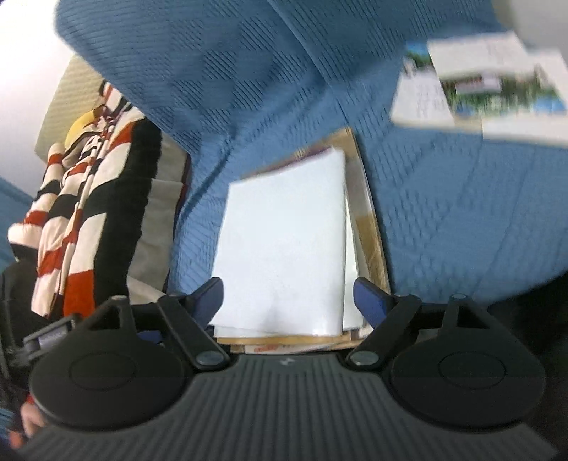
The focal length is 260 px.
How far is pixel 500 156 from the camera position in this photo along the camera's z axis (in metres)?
0.200

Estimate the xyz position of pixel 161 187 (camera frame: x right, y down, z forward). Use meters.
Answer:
(-0.254, -0.069, 0.477)

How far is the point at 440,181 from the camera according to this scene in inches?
9.21

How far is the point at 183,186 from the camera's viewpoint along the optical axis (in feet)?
1.690

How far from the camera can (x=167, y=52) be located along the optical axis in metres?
0.346

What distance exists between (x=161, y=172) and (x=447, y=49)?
0.574 m

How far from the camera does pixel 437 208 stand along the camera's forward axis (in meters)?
0.226

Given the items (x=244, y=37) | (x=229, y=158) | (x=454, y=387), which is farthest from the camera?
(x=229, y=158)

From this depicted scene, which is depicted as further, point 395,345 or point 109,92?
point 109,92

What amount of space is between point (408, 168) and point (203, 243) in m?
0.318

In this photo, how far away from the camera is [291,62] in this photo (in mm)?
373

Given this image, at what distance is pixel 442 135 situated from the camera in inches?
9.83

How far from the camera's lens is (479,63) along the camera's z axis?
0.245m

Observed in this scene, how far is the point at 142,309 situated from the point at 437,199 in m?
0.254

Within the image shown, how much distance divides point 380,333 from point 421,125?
0.928ft

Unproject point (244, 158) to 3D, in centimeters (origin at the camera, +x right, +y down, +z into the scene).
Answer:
(-7.9, -11.1, 44.6)

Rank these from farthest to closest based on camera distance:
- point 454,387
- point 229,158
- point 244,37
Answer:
point 229,158, point 244,37, point 454,387

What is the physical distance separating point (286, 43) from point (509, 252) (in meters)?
0.404

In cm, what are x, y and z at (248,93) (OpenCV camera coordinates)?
(-7.4, -23.3, 43.2)

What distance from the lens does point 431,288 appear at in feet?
0.657

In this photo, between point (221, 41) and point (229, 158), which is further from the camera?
point (229, 158)

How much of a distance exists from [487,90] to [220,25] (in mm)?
393

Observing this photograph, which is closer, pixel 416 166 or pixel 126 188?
pixel 416 166
